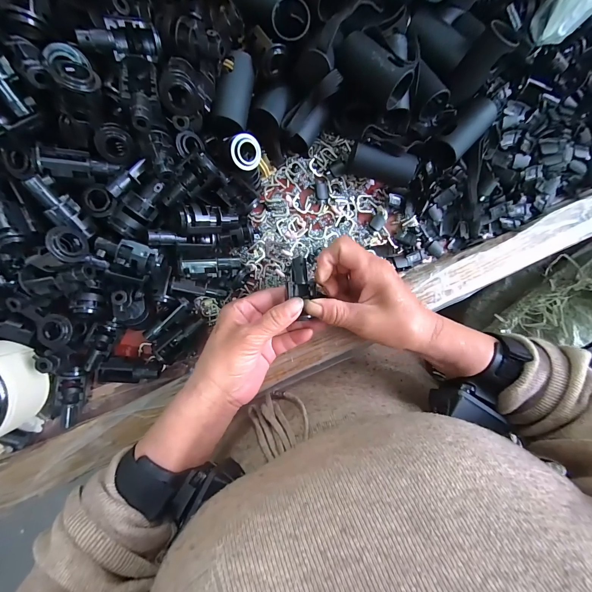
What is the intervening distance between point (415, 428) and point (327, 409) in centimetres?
9.1

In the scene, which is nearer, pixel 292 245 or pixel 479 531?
pixel 479 531

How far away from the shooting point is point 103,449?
281 mm

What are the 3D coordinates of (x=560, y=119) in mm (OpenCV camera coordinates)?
(278, -186, 309)

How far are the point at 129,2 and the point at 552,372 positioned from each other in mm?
436

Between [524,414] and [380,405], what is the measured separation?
0.121 m

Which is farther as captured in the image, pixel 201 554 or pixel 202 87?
pixel 202 87

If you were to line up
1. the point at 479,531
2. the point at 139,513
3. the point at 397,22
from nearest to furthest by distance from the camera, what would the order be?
the point at 479,531
the point at 139,513
the point at 397,22

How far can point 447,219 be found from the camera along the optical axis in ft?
1.023

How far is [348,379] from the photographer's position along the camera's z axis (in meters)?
0.299

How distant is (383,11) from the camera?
0.857 feet

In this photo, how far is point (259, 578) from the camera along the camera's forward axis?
0.442 feet

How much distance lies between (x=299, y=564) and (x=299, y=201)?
281 mm

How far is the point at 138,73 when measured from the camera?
230 millimetres

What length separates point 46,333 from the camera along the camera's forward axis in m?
0.240

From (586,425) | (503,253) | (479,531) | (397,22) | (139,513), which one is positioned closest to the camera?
(479,531)

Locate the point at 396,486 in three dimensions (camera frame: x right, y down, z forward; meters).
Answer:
(0.052, 0.099, 0.152)

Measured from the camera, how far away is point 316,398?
0.277 m

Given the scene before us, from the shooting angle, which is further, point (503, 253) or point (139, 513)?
point (503, 253)

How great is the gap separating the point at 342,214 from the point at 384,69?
0.398 ft

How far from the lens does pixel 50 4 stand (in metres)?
0.192

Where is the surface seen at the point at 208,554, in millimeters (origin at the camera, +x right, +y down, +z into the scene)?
(-44, 131, 148)

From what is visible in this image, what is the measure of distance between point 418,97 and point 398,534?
0.331 meters
